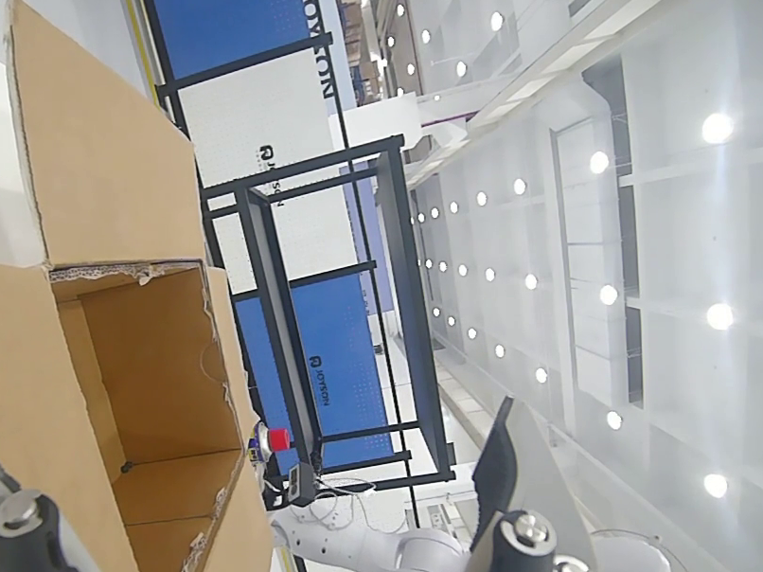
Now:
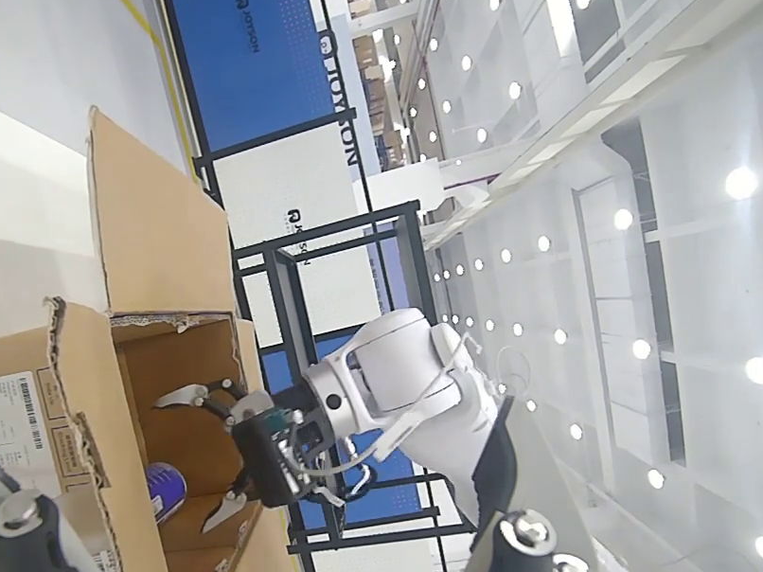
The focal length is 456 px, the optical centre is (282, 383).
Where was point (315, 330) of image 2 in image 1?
[290, 275]
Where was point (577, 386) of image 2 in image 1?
[545, 332]
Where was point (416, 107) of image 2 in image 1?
[395, 36]
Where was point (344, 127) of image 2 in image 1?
[319, 55]
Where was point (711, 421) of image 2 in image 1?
[670, 367]
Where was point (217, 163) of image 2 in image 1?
[182, 92]
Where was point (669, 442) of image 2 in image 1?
[629, 386]
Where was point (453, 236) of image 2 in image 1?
[429, 177]
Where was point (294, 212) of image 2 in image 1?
[267, 148]
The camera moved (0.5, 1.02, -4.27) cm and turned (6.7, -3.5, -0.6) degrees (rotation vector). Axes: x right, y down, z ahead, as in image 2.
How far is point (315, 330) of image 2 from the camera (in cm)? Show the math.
In image 1: (290, 275)
Lens distortion: small
Without the rotation = (290, 275) rotated by (-6.7, 3.5, 0.6) degrees = (318, 330)
Parallax in x = 318 - 315 = 3 px, too small to triangulate
Depth by eye ~ 324.7 cm
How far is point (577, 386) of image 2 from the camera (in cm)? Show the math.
In image 1: (545, 332)
Lens distortion: small
Without the rotation = (545, 332) rotated by (-6.7, 3.5, 0.6) degrees = (582, 388)
Parallax in x = 582 - 577 = 5 px, too small to triangulate
Depth by eye ~ 533.8 cm
